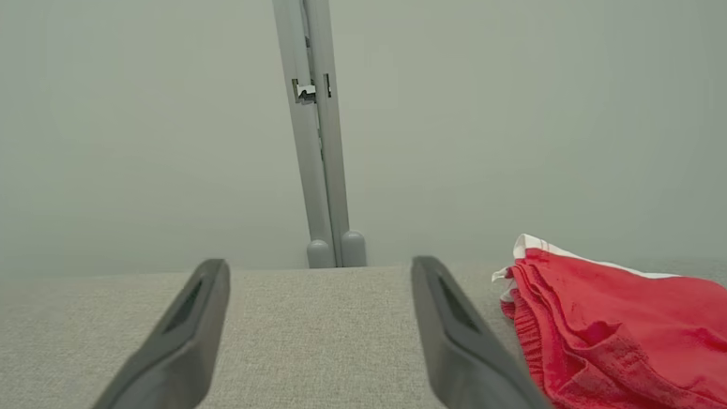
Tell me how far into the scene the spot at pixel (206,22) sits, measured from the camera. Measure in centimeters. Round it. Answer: roughly 62 cm
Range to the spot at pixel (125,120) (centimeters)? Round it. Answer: roughly 68 cm
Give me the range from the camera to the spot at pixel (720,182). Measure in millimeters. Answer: roughly 726 mm
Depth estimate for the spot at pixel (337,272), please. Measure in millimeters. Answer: roughly 434 mm
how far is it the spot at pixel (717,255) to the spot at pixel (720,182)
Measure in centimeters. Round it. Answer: roughly 13 cm
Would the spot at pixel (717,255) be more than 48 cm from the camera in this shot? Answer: yep
